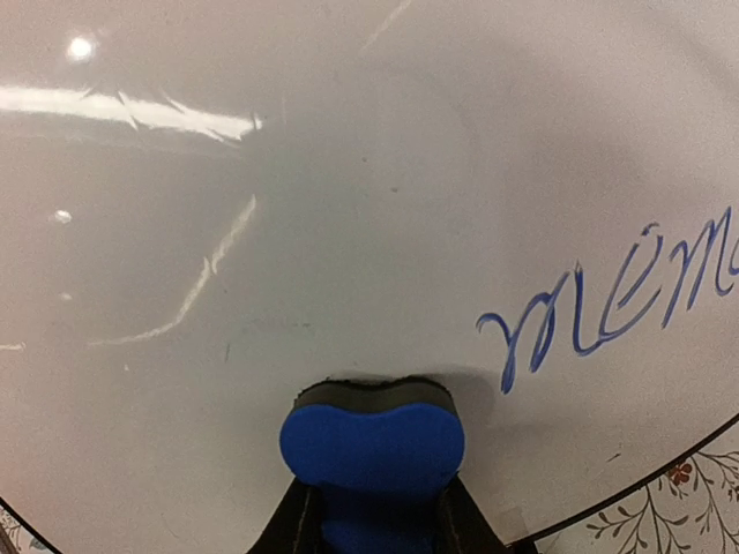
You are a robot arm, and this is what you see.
[request] What's the camera's distance to the spot at 387,493? Use a full sentence.
[reply] The depth of the spot at 387,493 is 7.6 cm.
[request] What's the camera's distance to the spot at 47,361? Use a full sentence.
[reply] The depth of the spot at 47,361 is 8.4 cm.
[request] What's the camera's distance to the spot at 606,194? Use a full sentence.
[reply] The depth of the spot at 606,194 is 7.9 cm.
[request] What's the camera's distance to the spot at 629,487? Use a full sentence.
[reply] The depth of the spot at 629,487 is 12.5 cm.
[request] What's the camera's distance to the spot at 371,124? Use a full sentence.
[reply] The depth of the spot at 371,124 is 7.2 cm.
[request] What's the camera's distance to the spot at 516,208? Use a full sentence.
[reply] The depth of the spot at 516,208 is 7.8 cm.
[request] Give me the depth of the spot at 157,462. Use a full sentence.
[reply] The distance from the camera to the spot at 157,462 comes out to 9.6 cm.
